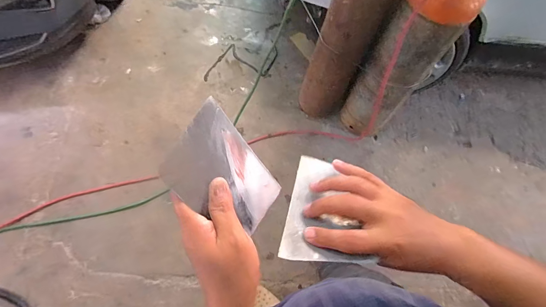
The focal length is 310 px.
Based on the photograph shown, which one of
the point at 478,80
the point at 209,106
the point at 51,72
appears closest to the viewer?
the point at 209,106

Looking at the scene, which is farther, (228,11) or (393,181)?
(228,11)

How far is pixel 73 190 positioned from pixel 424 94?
194.6cm

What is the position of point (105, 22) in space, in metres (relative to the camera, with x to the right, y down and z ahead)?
(-1.008, -0.790, 1.874)

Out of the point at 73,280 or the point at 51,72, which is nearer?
the point at 73,280

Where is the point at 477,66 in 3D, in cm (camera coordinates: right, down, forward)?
(119.5, -50.8, 182.9)

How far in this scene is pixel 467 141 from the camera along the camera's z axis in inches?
72.30

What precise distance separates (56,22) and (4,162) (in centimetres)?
75.0

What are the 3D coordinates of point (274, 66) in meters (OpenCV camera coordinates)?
(0.008, -0.539, 1.936)

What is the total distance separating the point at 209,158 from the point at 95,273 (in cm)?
138.4

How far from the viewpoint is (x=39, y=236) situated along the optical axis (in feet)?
4.608

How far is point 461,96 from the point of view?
192.2cm

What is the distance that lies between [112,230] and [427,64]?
1502 mm

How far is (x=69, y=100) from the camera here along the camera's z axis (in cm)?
165.7

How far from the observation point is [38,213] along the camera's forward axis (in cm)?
143.0

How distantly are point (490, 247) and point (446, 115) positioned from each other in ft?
5.691

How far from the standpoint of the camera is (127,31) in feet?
6.092

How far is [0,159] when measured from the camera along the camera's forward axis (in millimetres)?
1461

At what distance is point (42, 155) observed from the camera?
150.1 cm

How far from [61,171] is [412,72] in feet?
5.419

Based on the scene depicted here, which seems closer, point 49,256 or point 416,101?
point 49,256

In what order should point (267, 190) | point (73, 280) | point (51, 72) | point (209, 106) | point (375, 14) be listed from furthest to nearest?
point (51, 72)
point (73, 280)
point (375, 14)
point (267, 190)
point (209, 106)

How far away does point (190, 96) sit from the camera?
5.704 feet
